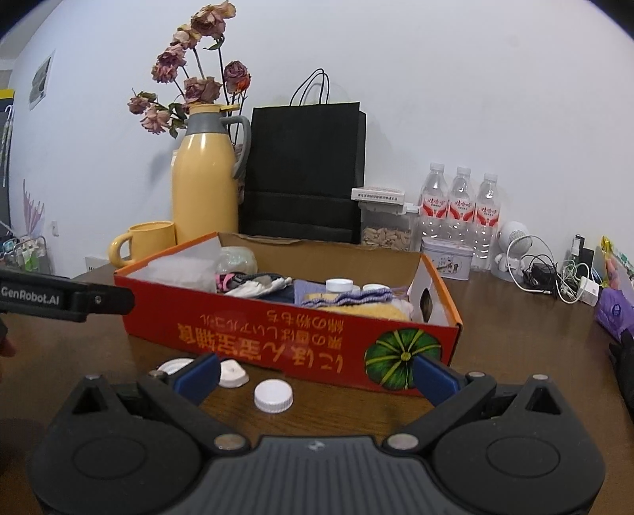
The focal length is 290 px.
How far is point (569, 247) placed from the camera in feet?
1.756

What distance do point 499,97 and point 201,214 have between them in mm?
710

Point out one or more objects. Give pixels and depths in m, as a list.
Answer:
- red box (293, 336): 0.223 m
- wooden table (515, 348): 0.295 m

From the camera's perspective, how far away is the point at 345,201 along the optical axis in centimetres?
56.3

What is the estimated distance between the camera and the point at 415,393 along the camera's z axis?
8.62 inches

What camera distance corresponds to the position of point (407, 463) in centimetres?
4.8

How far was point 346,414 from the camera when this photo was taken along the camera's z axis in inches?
8.03

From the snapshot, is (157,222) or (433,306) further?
(157,222)

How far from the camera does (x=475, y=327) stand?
1.138 feet

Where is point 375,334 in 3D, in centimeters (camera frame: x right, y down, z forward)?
(4.1, 3.5, 20.7)

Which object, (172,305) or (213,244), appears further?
(213,244)

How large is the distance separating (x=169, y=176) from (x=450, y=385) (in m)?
0.949

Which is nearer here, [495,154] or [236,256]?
[236,256]

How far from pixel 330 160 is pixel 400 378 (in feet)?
1.525

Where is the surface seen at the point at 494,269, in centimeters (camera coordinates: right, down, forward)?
(40.4, -3.7, 58.7)

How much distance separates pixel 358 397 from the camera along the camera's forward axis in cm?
22.2

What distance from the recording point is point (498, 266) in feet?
1.899

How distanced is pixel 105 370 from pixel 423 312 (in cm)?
33.2
